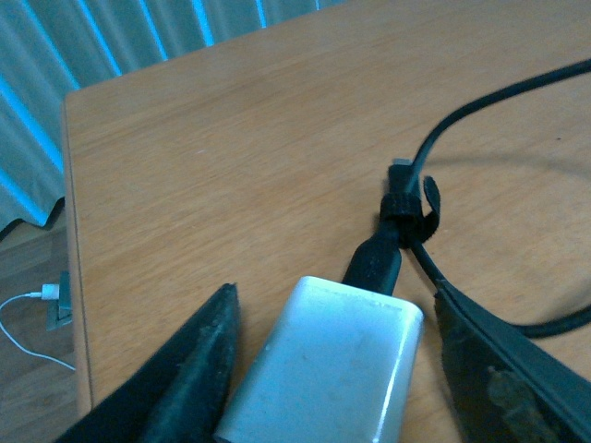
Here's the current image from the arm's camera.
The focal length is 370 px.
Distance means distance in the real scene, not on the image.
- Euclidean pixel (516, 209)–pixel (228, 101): 0.210 m
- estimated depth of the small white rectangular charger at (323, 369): 0.089 m
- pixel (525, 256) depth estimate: 0.133 m
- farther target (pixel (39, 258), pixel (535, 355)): Pixel (39, 258)
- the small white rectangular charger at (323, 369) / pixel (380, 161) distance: 0.124 m
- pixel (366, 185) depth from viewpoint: 0.174 m
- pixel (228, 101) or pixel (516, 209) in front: Pixel (516, 209)
